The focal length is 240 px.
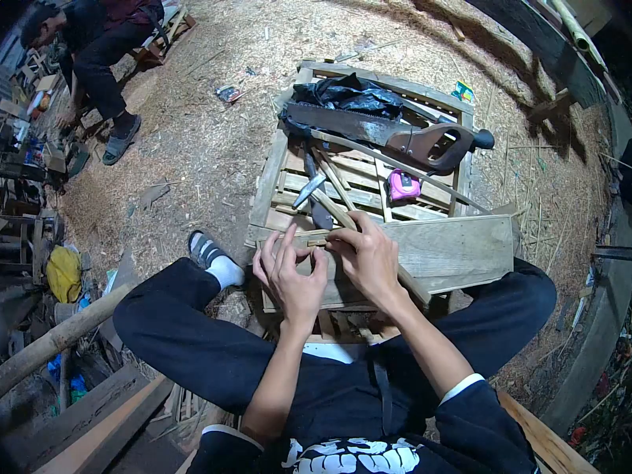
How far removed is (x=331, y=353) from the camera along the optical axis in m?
0.51

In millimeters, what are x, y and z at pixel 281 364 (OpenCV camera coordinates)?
(-53, 195, 335)

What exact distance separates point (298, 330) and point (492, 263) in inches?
15.02

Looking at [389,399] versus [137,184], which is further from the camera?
[137,184]

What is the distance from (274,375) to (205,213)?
0.68 m

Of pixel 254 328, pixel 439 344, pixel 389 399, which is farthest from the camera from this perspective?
pixel 254 328

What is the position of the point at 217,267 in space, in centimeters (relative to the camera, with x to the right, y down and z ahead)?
(-30.0, 9.0, 69.4)

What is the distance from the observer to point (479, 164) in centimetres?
77.6

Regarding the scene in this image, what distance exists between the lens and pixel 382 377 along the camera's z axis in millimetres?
398

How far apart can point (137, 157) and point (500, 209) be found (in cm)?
151.7

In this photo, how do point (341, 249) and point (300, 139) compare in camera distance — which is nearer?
point (341, 249)

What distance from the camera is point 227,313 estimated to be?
779mm

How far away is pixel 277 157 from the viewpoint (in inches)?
16.84

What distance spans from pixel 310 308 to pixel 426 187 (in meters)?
0.31

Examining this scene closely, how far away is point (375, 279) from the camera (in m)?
0.32

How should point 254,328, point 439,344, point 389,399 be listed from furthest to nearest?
point 254,328 → point 389,399 → point 439,344

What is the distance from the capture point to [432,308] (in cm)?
79.2

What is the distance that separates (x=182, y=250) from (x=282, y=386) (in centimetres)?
69.5

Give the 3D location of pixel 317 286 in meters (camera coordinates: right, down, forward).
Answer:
(0.002, 0.074, 0.359)

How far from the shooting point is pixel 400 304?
0.32m

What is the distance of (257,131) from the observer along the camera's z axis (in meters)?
0.83

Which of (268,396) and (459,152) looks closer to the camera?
(268,396)

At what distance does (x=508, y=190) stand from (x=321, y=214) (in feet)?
2.90
